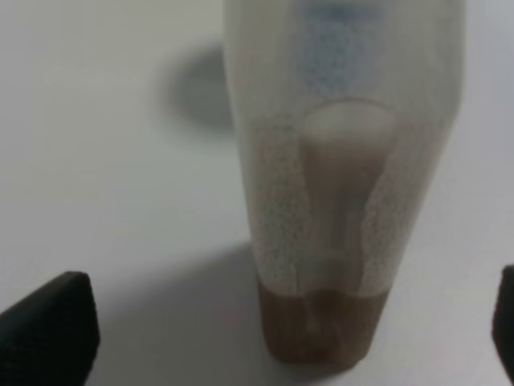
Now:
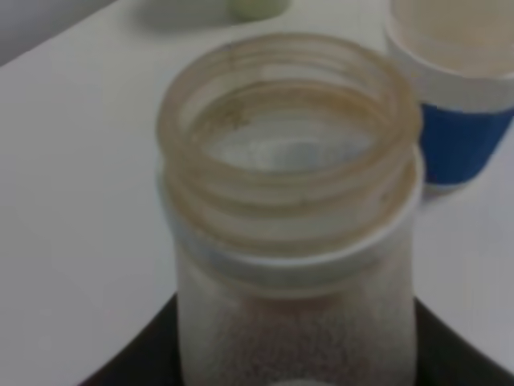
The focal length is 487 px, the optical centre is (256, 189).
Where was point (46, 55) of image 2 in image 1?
out of view
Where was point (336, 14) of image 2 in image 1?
out of view
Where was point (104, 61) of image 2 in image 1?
out of view
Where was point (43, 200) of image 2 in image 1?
out of view
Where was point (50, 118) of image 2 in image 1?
out of view
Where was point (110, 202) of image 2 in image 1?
out of view
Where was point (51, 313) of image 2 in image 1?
out of view
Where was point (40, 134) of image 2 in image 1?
out of view
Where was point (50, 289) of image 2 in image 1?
out of view
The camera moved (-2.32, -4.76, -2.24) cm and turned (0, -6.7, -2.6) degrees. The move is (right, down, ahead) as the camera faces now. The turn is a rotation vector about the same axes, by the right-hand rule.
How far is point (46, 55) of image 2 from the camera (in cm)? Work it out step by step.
Match in image 1: out of view, so can't triangulate
Estimated depth ≈ 37.1 cm
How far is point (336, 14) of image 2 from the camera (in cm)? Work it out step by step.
Match in image 1: out of view, so can't triangulate
Estimated depth ≈ 37.4 cm
